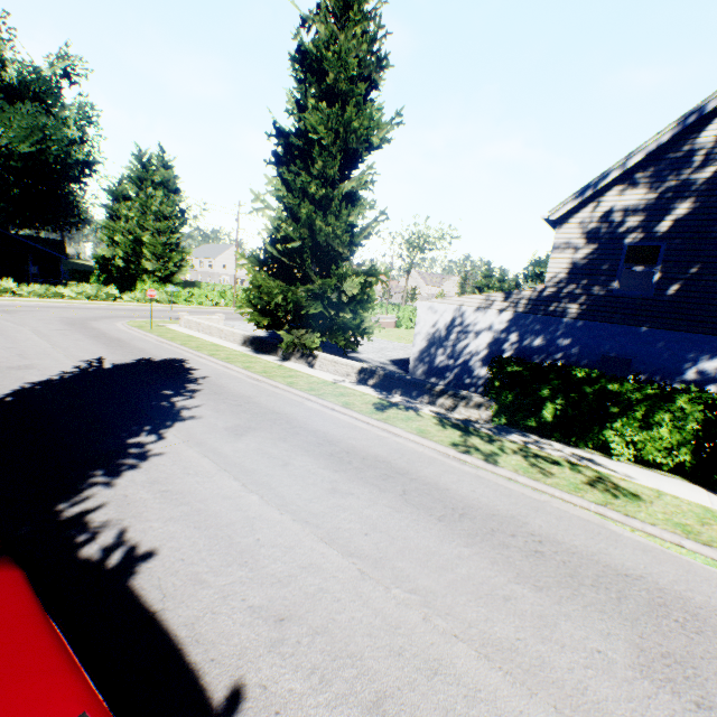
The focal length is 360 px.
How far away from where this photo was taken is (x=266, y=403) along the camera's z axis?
35.2 ft

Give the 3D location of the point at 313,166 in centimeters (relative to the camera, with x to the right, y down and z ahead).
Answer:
(-187, -791, 1477)

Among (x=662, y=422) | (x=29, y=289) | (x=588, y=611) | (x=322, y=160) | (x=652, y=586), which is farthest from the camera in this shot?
(x=29, y=289)

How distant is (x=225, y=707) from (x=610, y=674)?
149 inches

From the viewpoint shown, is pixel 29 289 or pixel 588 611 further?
pixel 29 289

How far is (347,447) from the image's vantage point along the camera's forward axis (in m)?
8.36

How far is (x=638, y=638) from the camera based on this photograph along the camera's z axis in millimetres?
4164

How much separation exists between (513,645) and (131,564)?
4.52m

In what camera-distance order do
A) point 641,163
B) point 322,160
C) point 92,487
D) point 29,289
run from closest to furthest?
point 92,487 → point 641,163 → point 322,160 → point 29,289

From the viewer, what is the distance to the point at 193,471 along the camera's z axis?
259 inches

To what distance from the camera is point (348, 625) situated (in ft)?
12.8

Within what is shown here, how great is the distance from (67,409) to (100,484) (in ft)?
13.2

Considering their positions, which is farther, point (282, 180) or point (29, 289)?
point (29, 289)

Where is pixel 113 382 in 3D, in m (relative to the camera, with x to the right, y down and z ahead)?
(-7.51, 0.74, 11.00)

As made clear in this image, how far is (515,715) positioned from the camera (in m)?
3.22

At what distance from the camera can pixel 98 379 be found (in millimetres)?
11148

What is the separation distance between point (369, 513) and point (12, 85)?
144ft

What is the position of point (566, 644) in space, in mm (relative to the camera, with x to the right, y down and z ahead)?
(2303, 3172, 3973)

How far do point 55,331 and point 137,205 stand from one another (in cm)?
3771

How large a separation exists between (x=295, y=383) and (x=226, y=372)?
9.67 feet

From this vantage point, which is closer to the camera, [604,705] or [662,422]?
[604,705]

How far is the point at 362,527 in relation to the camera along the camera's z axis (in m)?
5.57

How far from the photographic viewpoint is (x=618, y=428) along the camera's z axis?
9180 millimetres
